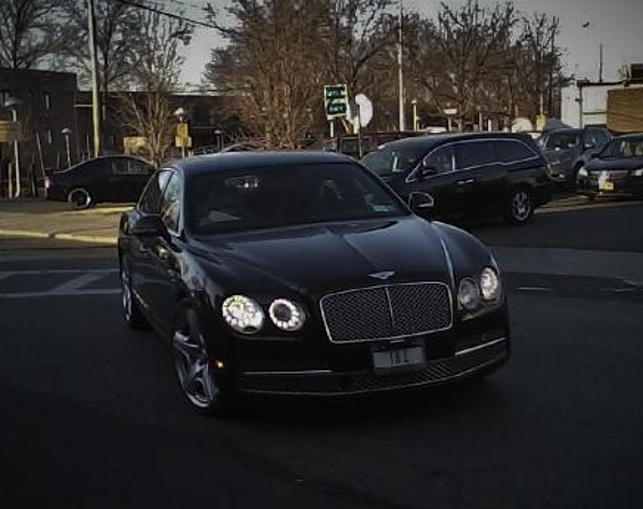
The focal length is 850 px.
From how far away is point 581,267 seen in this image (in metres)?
10.9

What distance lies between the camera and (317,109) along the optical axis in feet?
77.1

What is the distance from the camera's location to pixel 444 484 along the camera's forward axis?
13.3 ft

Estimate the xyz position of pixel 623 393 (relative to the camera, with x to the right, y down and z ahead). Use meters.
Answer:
(1.93, 0.89, 5.43)

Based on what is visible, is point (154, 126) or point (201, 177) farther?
point (154, 126)

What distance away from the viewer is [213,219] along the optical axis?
19.7ft

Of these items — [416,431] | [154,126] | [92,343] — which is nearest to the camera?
[416,431]

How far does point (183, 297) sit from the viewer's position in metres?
5.45

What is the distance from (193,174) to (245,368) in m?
2.15

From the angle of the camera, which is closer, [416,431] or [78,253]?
[416,431]

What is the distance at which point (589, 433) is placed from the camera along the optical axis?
470 cm

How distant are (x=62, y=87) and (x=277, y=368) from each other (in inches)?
2659

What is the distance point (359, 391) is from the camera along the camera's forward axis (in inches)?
185

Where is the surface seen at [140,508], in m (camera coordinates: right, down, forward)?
(-0.84, 1.18, 3.93)

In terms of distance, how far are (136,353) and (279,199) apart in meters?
2.00

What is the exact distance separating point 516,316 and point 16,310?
5.34 m

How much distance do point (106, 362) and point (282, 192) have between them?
2058mm

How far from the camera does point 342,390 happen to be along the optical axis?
15.4ft

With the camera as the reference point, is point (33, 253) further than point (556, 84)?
No

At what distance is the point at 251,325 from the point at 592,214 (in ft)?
46.1

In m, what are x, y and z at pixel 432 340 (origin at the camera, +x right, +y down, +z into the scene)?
(0.63, 0.48, 4.81)

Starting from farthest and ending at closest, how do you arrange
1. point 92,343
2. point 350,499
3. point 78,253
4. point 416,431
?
point 78,253
point 92,343
point 416,431
point 350,499

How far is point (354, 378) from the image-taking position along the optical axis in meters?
4.68
